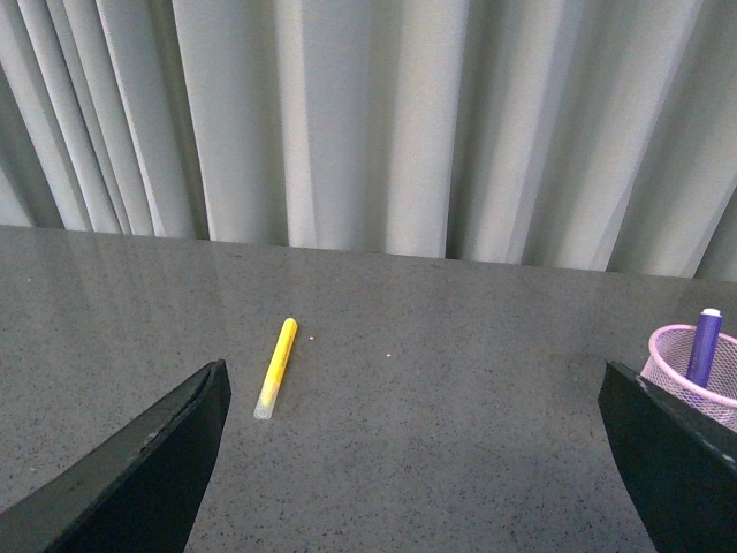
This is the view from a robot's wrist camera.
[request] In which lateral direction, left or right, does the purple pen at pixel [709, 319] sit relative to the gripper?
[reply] right
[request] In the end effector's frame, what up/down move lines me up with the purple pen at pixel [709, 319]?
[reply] down 5.6 inches
